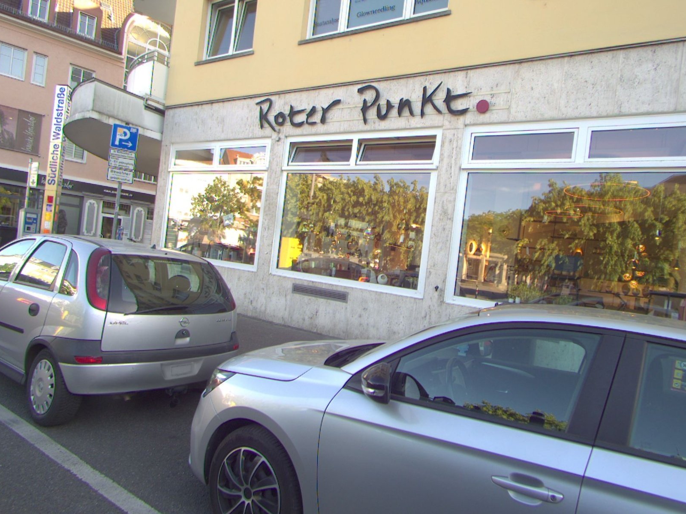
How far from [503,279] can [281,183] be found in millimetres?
6385

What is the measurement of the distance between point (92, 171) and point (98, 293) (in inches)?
1001

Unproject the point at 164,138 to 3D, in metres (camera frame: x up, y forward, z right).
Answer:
(2.74, 10.53, -4.25)

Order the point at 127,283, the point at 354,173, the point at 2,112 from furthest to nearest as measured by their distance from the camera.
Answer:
the point at 2,112 > the point at 354,173 > the point at 127,283

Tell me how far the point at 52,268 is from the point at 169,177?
7219mm

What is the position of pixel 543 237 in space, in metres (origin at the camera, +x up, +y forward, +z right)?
(0.83, 18.03, 8.81)

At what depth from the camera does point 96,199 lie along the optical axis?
2525 cm

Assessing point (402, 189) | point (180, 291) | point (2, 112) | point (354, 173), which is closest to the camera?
point (180, 291)

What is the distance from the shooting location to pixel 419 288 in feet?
23.9

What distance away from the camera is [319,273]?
9.05 metres

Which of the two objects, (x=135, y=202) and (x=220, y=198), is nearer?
(x=220, y=198)

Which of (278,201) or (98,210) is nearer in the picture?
(278,201)

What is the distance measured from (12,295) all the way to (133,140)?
4.79m

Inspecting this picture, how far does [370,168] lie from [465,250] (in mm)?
2090

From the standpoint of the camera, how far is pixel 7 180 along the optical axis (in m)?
23.0

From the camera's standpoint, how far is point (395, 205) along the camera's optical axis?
12.2 m

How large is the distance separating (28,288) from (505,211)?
1028cm

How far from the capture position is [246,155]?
12.7 metres

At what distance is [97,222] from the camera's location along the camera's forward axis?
25365mm

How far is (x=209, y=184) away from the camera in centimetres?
1141

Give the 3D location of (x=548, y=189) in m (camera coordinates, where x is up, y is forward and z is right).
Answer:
(1.47, 9.34, 4.65)

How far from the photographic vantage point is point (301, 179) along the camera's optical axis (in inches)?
346
